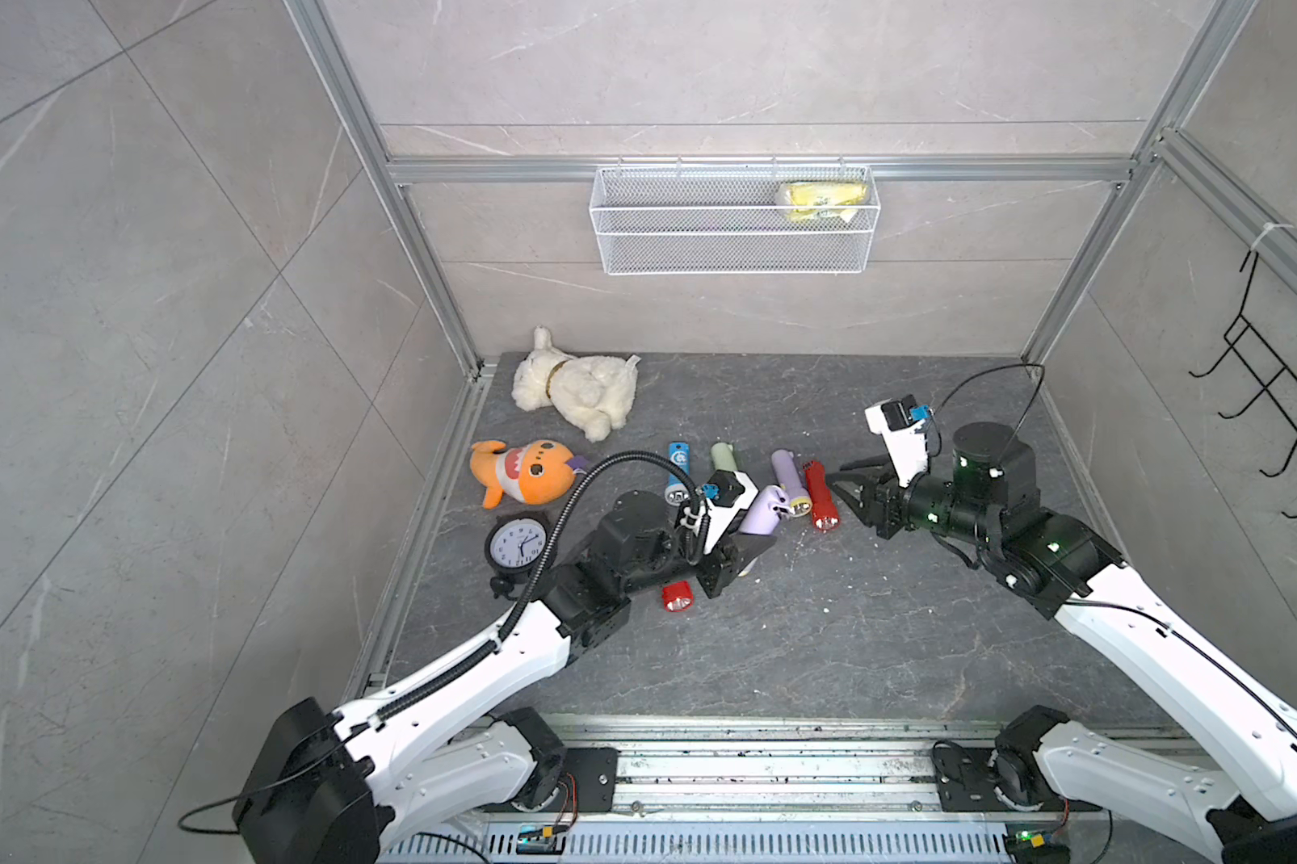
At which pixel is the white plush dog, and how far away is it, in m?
(595, 395), 1.037 m
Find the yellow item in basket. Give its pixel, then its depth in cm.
(802, 202), 87.1 cm
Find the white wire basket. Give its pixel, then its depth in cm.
(776, 218), 91.5 cm
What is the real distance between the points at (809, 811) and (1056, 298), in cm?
98.8
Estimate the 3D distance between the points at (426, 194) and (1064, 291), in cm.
116.3
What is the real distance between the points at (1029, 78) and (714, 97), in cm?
45.5
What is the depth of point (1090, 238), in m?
1.039
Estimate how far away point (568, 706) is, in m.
0.811
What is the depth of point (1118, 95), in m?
0.870
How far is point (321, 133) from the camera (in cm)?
82.2
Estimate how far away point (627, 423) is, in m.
1.129
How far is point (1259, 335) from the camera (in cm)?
75.2
